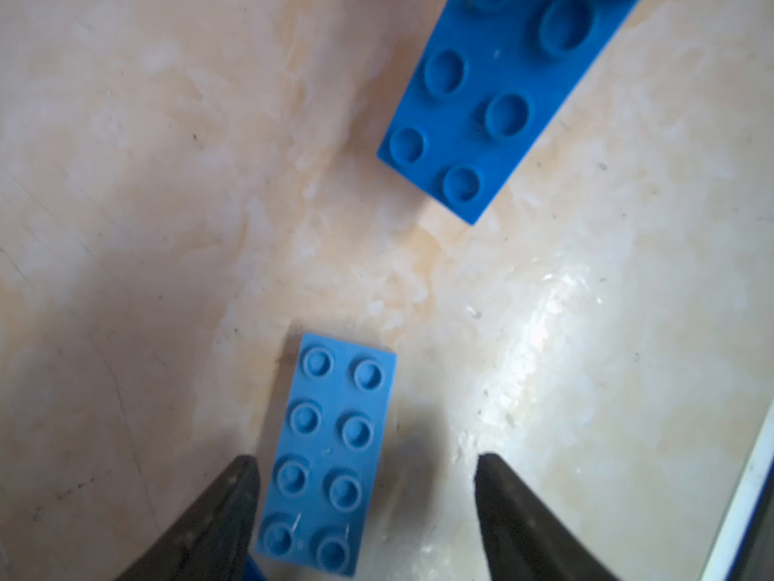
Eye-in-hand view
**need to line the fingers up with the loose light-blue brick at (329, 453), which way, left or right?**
left

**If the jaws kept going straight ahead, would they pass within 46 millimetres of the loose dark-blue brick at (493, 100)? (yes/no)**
no

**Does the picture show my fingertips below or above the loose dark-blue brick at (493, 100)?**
below

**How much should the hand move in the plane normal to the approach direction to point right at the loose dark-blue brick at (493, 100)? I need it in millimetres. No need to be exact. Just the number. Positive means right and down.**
(29, -90)

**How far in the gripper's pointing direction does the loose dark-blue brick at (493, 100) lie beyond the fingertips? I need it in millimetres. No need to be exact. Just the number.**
20

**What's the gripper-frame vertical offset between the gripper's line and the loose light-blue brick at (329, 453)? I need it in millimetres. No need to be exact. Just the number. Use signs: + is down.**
-2

